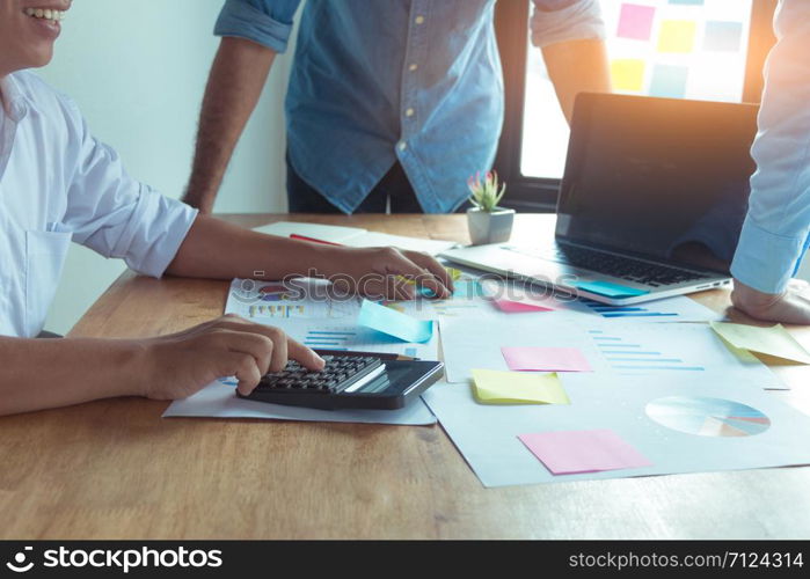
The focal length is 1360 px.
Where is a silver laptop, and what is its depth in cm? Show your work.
Location: (640, 203)
Opposite edges: (515, 277), (756, 122)
Apparent size = √((756 − 515)² + (277 − 122)²) = 287 px
Actual size ≈ 28.4 cm
Depth = focal length × actual size / apparent size = 1360 × 28.4 / 287 = 134.6 cm
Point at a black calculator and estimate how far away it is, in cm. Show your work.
Location: (349, 382)
Opposite edges: (240, 394), (442, 373)
Apparent size = √((442 − 240)² + (394 − 373)²) = 203 px
Actual size ≈ 14.6 cm
Depth = focal length × actual size / apparent size = 1360 × 14.6 / 203 = 97.8 cm
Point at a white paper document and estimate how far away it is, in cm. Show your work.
Location: (603, 349)
Opposite edges: (443, 335), (787, 387)
Apparent size = √((787 − 443)² + (387 − 335)²) = 348 px
Actual size ≈ 28.3 cm
Depth = focal length × actual size / apparent size = 1360 × 28.3 / 348 = 110.6 cm
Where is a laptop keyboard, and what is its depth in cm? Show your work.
Location: (620, 266)
Opposite edges: (527, 253), (706, 278)
Apparent size = √((706 − 527)² + (278 − 253)²) = 181 px
Actual size ≈ 17.6 cm
Depth = focal length × actual size / apparent size = 1360 × 17.6 / 181 = 132.2 cm
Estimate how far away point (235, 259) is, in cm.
128.9
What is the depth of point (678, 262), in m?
1.331
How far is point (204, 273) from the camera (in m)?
1.296
